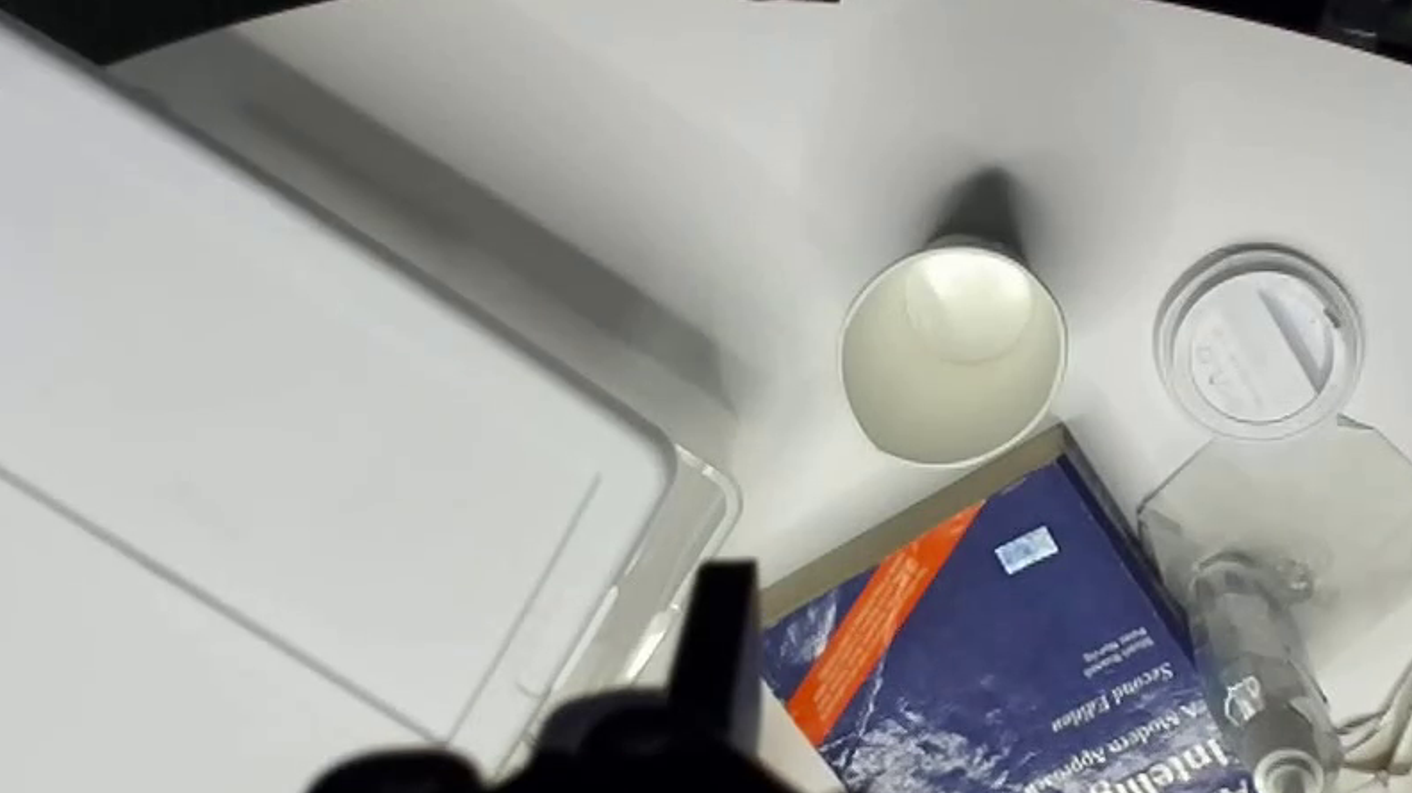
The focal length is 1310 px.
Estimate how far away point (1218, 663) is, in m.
0.543
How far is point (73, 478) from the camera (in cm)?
55.6
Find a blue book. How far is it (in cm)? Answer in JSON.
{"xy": [983, 676], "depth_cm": 59.4}
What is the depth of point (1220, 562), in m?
0.605
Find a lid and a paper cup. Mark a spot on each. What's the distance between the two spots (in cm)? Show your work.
Lid: pixel (1259, 316), depth ≈ 58.4 cm
Paper cup: pixel (951, 351), depth ≈ 53.9 cm
Gap in the image plane ≈ 14.2 cm
Depth gap = 58.4 - 53.9 = 4.5 cm
Total distance = √(gap in the image plane² + depth gap²) = √(14.2² + 4.5²) = 14.9 cm
